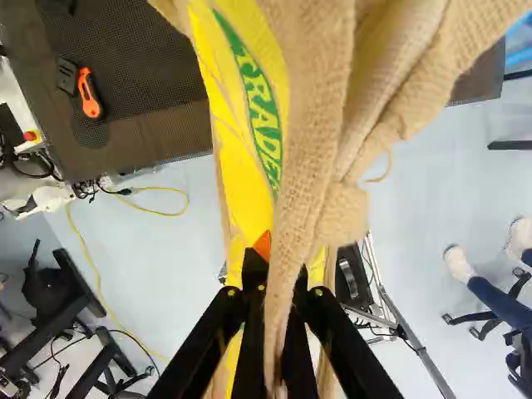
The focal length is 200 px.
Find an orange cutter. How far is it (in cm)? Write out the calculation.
Pixel: (89, 94)
Endpoints: (80, 70), (96, 118)
Apparent size = sqrt((96 - 80)^2 + (118 - 70)^2) = 51 px
Real size ≈ 10.4 cm
Depth = focal length * real size / apparent size = 200 * 10.4 / 51 = 40.8 cm
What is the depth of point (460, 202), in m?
1.188
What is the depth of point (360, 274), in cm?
73.6
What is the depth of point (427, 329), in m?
1.514
